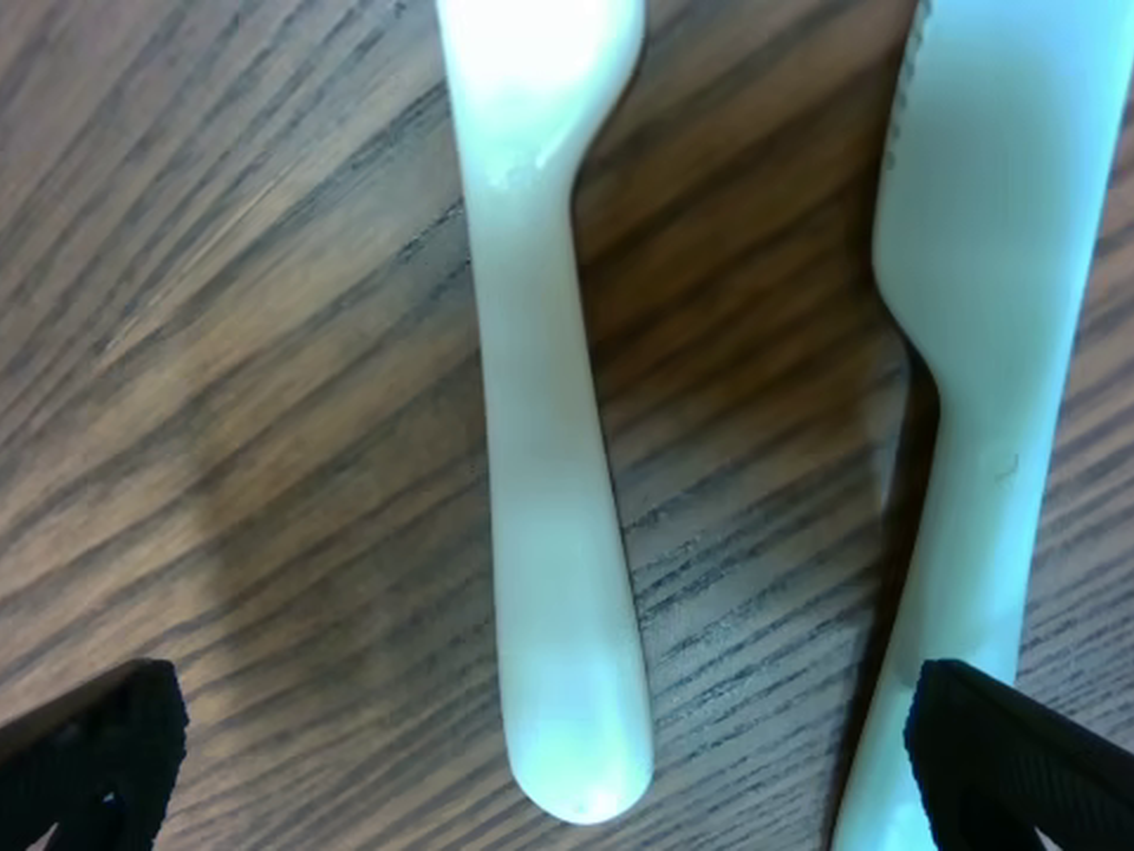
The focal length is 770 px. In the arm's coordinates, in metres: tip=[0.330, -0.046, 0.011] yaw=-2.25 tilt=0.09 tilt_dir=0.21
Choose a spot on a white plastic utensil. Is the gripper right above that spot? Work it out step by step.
White plastic utensil: at (554, 476)
Going straight down, the gripper lands at: (541, 619)
Gap right in the image ≈ 0.002 m
Gap up in the image ≈ 0.022 m
Image right, in the arm's axes = (cos(yaw), sin(yaw)) = (cos(-2.25), sin(-2.25)) = (-0.628, -0.778)
Image up, in the arm's axes = (-sin(yaw), cos(yaw)) = (0.778, -0.628)
Move = gap right · image right + gap up · image up = 0.002 · (-0.628, -0.778) + 0.022 · (0.778, -0.628) = (0.016, -0.015) m
Goal = tip + move = (0.330, -0.046) + (0.016, -0.015) = (0.346, -0.061) m
Distance to move = √(0.016² + (-0.015)²) = 0.022 m
Lined up (within 0.02 m)? 0.022 ≥ 0.02, so no
